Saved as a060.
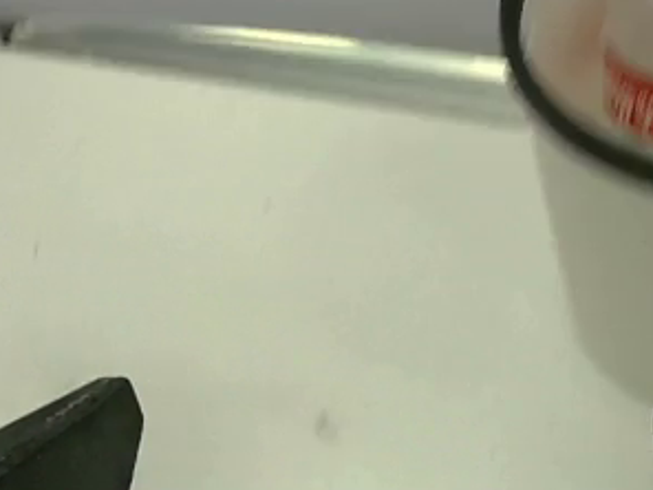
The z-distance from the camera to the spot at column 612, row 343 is 473 millimetres.
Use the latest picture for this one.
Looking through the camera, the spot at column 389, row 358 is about 553 millimetres away.
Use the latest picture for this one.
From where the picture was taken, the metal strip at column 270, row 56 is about 738 millimetres away.
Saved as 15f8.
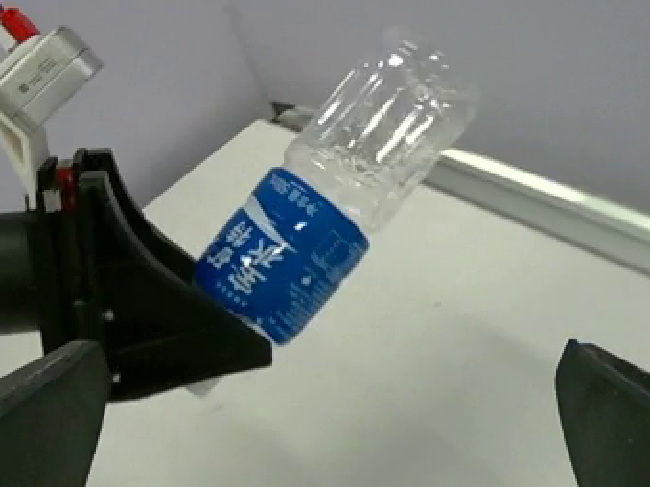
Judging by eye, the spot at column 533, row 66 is 590 millimetres from the camera.
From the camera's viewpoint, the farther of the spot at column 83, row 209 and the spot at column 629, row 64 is the spot at column 629, row 64.
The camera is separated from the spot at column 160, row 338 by 332 millimetres.
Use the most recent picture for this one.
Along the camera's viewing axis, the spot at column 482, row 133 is 693 millimetres out.
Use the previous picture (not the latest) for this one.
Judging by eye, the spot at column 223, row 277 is 625 millimetres from the camera.
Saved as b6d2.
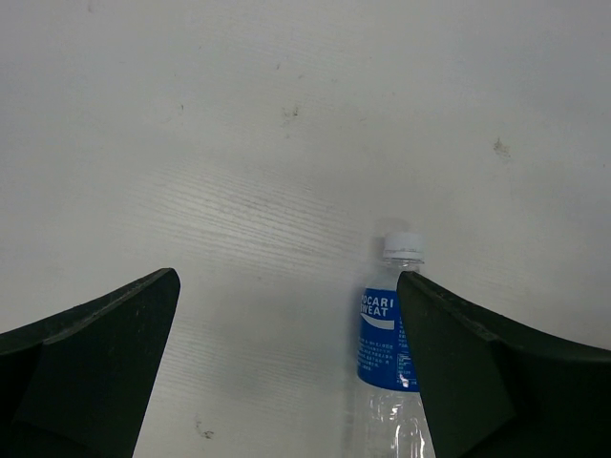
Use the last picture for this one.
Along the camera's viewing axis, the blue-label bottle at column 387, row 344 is 259 millimetres out.
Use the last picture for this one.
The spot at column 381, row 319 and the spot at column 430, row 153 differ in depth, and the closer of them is the spot at column 381, row 319.
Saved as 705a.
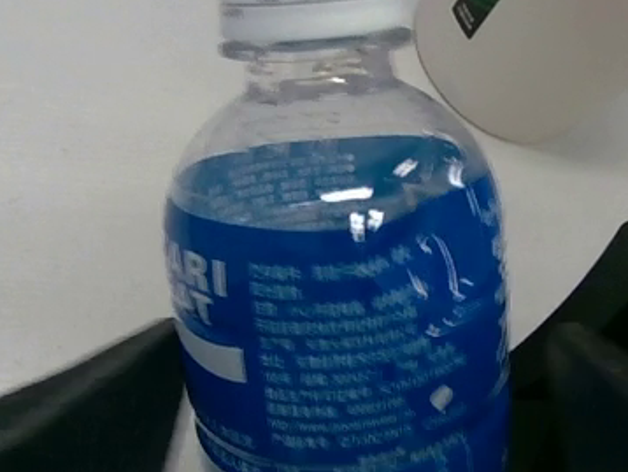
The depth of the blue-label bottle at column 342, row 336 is 109 millimetres.
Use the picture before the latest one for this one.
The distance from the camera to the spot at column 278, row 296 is 307 millimetres.
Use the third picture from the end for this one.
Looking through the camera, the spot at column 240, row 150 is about 861 millimetres away.
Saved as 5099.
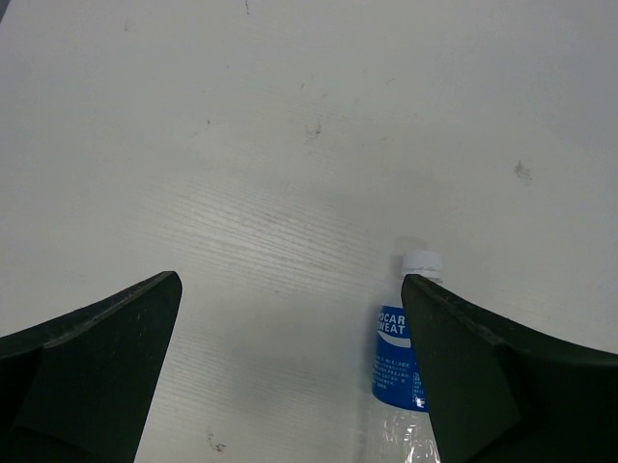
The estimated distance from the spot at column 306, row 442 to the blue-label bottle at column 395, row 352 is 110 millimetres.
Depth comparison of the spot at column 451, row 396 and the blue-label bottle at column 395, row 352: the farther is the blue-label bottle at column 395, row 352.
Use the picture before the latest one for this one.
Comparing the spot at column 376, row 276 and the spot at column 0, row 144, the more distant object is the spot at column 0, row 144.
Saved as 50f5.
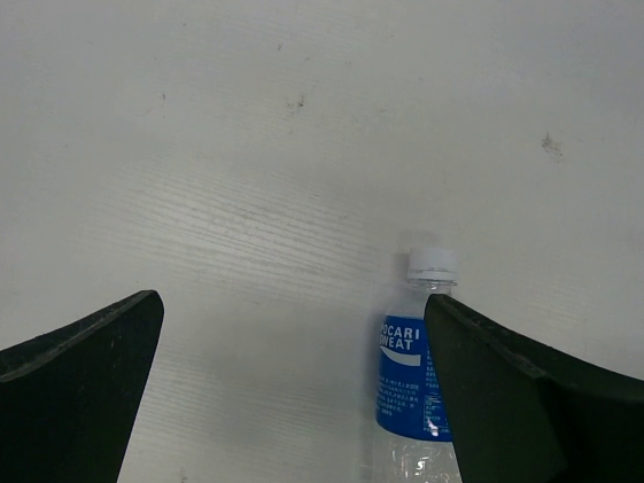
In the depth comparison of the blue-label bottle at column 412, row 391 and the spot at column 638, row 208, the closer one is the blue-label bottle at column 412, row 391.
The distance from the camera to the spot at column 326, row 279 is 310 millimetres.
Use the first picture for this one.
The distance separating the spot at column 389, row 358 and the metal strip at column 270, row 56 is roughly 308 millimetres.
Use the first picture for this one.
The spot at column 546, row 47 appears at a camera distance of 373 millimetres.
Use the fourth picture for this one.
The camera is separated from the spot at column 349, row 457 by 115 millimetres.
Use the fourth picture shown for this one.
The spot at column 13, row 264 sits 356 millimetres from the camera.
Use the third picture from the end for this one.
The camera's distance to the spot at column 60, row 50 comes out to 412 millimetres.
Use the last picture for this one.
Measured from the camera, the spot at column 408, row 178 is 325 millimetres away.
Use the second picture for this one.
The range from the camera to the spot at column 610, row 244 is 600 millimetres.
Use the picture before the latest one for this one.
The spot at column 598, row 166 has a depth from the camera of 350 millimetres.
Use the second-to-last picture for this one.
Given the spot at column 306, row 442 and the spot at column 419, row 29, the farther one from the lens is the spot at column 419, row 29.
